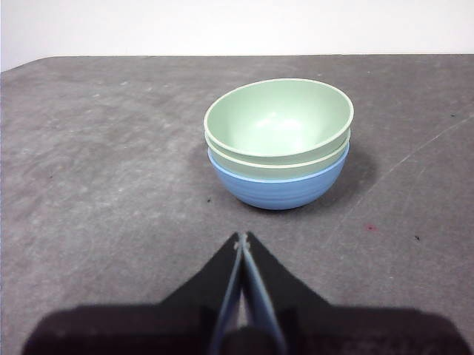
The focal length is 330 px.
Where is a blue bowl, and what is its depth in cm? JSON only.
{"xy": [286, 194], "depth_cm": 28.3}
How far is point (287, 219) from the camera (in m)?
0.317
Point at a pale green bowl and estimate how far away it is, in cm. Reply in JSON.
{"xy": [246, 169], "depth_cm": 27.3}
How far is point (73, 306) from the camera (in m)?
0.258
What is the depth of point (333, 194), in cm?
34.0
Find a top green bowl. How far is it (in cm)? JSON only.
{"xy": [277, 121], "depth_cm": 36.2}
